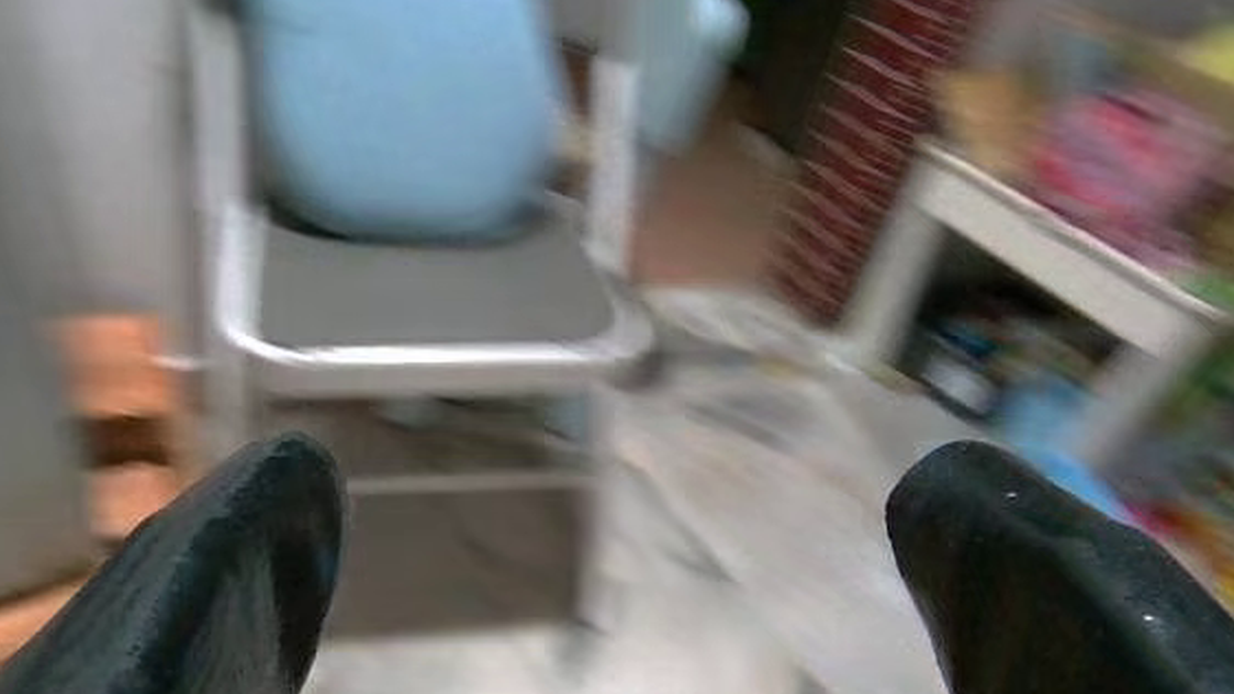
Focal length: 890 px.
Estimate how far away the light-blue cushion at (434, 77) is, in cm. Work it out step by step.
Real size ≈ 30.0 cm
Edge pixels: (253, 77), (558, 77)
Size in the image = 558 - 253 = 305 px
Distance from the camera = focal length · real size / size in the image = 890 · 30.0 / 305 = 87.5 cm
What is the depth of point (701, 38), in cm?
98.8
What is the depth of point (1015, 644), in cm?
7.8
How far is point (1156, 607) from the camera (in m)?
0.065
